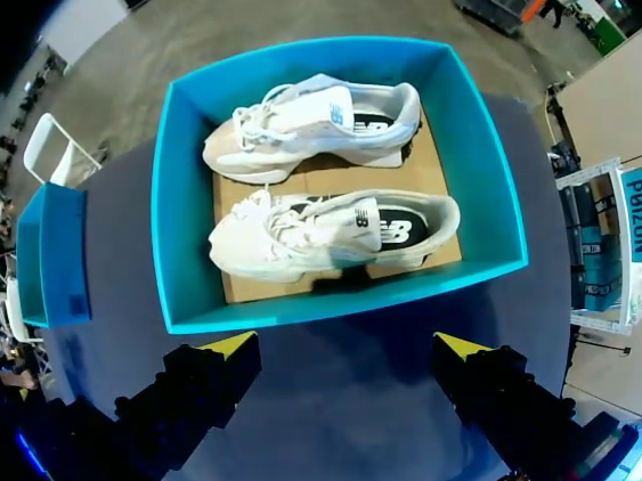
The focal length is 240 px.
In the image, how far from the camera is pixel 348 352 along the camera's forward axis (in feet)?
1.032

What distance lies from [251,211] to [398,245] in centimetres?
17.3

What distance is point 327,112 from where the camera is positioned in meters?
0.236

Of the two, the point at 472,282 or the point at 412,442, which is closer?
the point at 472,282

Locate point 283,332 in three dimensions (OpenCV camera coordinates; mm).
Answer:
(-55, 129, 321)

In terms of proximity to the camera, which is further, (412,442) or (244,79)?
(412,442)

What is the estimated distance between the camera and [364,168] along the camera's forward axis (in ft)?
1.090

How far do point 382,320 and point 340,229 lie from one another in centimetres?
16.8

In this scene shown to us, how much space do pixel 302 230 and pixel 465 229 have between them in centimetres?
22.8

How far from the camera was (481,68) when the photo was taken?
0.353 m

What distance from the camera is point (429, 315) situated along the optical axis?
31.4cm

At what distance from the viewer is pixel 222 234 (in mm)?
268

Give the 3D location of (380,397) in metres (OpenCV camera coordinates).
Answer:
(0.086, 0.242, 0.305)

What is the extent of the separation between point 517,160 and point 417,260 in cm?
31.1

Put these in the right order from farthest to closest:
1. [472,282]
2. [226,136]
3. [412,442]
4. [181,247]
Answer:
[412,442], [226,136], [181,247], [472,282]

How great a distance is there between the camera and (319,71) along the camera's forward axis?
0.266m

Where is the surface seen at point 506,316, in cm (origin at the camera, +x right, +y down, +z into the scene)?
(31.5, 12.9, 30.5)

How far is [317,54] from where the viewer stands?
23.2 centimetres

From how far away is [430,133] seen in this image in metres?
0.333

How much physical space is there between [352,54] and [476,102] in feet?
0.534

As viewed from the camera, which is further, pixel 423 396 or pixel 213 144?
pixel 423 396

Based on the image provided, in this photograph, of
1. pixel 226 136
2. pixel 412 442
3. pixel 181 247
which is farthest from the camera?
pixel 412 442

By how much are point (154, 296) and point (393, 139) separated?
0.437m
